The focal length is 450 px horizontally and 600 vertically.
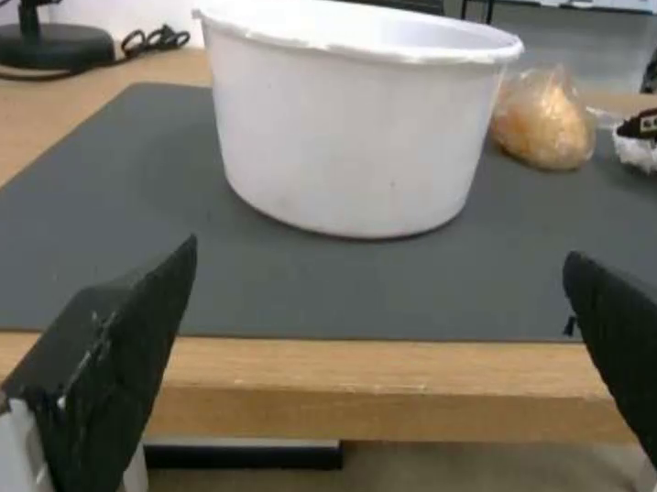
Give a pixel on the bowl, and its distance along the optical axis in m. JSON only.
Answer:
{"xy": [363, 122], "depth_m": 0.251}

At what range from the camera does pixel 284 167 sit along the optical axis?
275 mm

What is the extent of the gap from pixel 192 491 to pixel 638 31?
3261 millimetres

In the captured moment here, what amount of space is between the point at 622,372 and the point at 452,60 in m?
0.172

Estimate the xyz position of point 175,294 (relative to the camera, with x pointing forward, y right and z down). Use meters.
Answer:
(0.112, -0.038, 0.009)

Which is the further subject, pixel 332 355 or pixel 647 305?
pixel 332 355

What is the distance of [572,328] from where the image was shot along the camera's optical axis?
25.1 centimetres

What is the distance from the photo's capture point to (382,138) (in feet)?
0.846

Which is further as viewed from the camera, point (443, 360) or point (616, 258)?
point (616, 258)

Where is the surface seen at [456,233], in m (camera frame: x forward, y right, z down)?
(0.322, 0.095, -0.007)

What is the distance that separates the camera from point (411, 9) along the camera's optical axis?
654 mm

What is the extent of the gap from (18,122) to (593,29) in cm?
323.4

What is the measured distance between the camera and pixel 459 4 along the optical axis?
2634mm

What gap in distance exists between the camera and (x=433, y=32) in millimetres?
394

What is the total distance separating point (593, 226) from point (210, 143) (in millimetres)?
334

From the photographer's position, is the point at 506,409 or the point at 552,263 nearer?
the point at 506,409

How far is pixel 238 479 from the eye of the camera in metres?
1.122

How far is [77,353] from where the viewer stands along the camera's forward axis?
0.257ft
